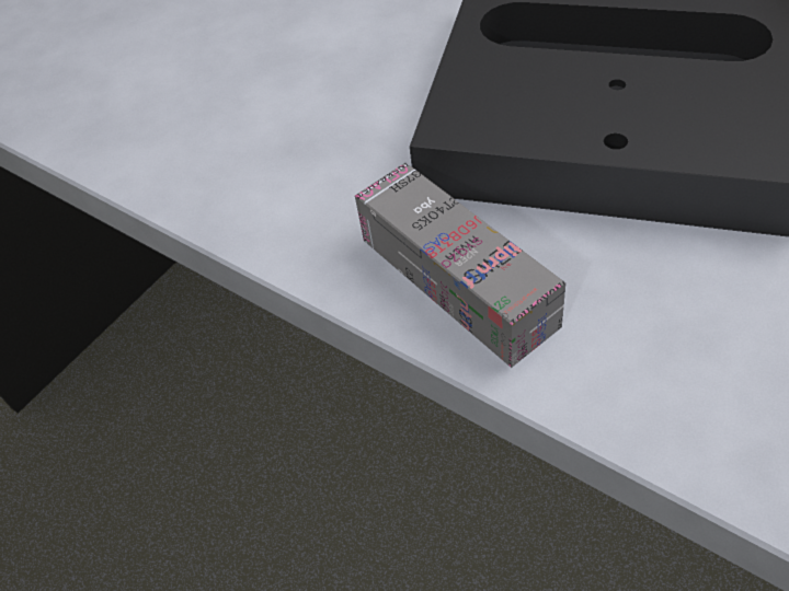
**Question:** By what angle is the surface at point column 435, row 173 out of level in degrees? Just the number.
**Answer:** 90

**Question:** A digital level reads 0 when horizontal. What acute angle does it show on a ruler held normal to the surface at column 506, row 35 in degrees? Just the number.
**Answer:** 1

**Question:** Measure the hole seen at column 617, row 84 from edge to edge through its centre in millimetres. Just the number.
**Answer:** 10

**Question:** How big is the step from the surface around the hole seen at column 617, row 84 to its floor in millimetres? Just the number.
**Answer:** 5

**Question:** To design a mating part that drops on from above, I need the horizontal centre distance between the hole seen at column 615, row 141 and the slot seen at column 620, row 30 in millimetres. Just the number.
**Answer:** 98

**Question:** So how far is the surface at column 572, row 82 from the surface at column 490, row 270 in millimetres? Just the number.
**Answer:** 144

